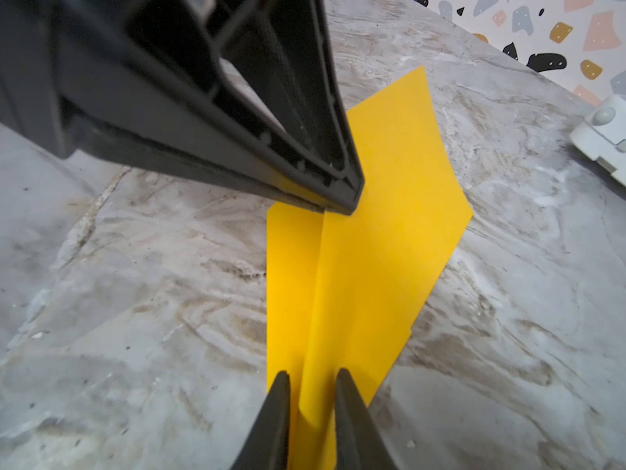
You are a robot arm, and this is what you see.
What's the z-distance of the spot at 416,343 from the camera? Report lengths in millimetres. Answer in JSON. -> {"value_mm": 127}
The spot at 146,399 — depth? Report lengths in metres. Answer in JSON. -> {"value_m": 0.100}
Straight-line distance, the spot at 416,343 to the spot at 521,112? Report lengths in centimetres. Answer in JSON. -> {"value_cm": 29.2}
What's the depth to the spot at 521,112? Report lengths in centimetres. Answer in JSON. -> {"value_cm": 28.4}
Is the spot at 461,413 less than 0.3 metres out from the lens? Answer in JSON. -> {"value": true}
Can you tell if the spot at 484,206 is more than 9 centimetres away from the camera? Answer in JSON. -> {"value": true}
